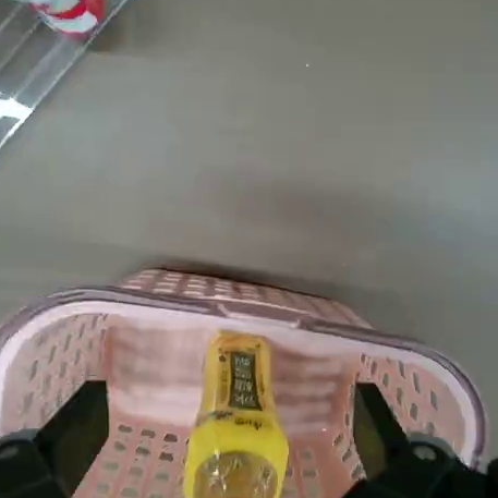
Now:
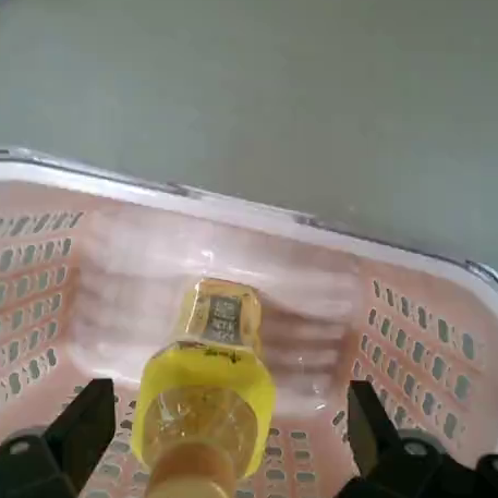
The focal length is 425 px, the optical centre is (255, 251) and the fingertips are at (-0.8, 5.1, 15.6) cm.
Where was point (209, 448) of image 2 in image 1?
out of view
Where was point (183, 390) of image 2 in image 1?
[222, 456]
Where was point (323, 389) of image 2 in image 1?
[325, 415]
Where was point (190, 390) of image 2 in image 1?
[227, 455]
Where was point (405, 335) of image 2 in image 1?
[389, 378]
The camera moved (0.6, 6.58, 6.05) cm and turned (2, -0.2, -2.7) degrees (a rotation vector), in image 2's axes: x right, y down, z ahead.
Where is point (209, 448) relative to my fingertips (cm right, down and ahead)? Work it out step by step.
In image 1: out of view, so can't triangulate
Depth ~ 14.8 cm
Right of the camera = (x - centre x) * depth / focal length = (209 - 255) * 14.8 / 425 = -1.6 cm
Down from the camera = (y - centre y) * depth / focal length = (448 - 251) * 14.8 / 425 = 6.9 cm
From the fingertips = (right, down, depth) - fingertips = (-1.6, 6.9, 14.8) - (-0.8, 5.1, 15.6) = (-0.8, 1.8, -0.8) cm
Between the fingers? maybe
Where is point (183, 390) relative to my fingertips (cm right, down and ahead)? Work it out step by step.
In image 1: (222, 456)
Lens distortion: small
Without the rotation = (222, 456) rotated by (-2, 0.2, 2.7) degrees = (213, 473)
Disparity in y = 473 - 390 = 83 px
Pixels from centre = 473 - 251 = 222 px
Depth = (focal length * move down - pixels from centre * move ahead) / disparity = (425 * 6.58 - 222 * 6.05) / 83 = (2796.5 - 1343.1) / 83 = 1453.4 / 83 = 17.5 cm
Right of the camera = (x - centre x) * depth / focal length = (183 - 255) * 17.5 / 425 = -3.0 cm
Down from the camera = (y - centre y) * depth / focal length = (390 - 251) * 17.5 / 425 = 5.7 cm
From the fingertips = (right, down, depth) - fingertips = (-3.0, 5.7, 17.5) - (-0.8, 5.1, 15.6) = (-2.2, 0.6, 1.9) cm
Between the fingers? no
